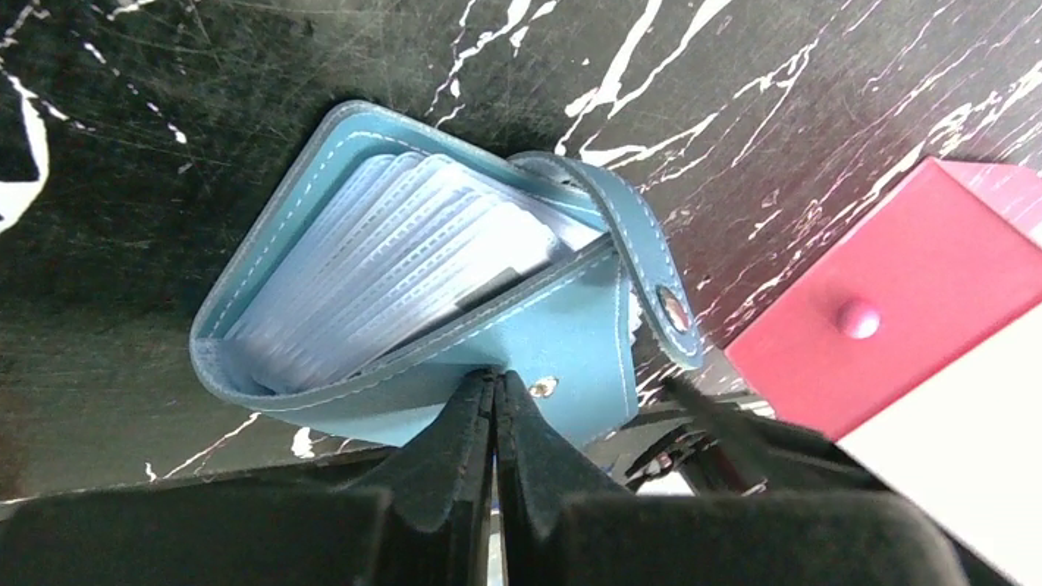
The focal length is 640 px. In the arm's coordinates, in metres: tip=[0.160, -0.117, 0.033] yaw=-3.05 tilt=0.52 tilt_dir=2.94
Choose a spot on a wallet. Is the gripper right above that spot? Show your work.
Wallet: pixel (545, 332)
Where the gripper would land: (439, 292)
Gap right in the image ~ 0.012 m
Gap up in the image ~ 0.015 m (as if seen from straight overhead; perspective puts the point's pixel below the landing spot)
Image right, in the arm's axes = (cos(yaw), sin(yaw)) = (cos(-3.05), sin(-3.05)) = (-0.996, -0.091)
Image up, in the arm's axes = (-sin(yaw), cos(yaw)) = (0.091, -0.996)
Move = gap right * image right + gap up * image up = 0.012 * (-0.996, -0.091) + 0.015 * (0.091, -0.996) = (-0.011, -0.016) m
Target = tip + move = (0.160, -0.117) + (-0.011, -0.016) = (0.149, -0.133) m
Distance to move = sqrt((-0.011)**2 + (-0.016)**2) = 0.019 m
Lined up (within 0.02 m)? 0.019 < 0.02, so yes
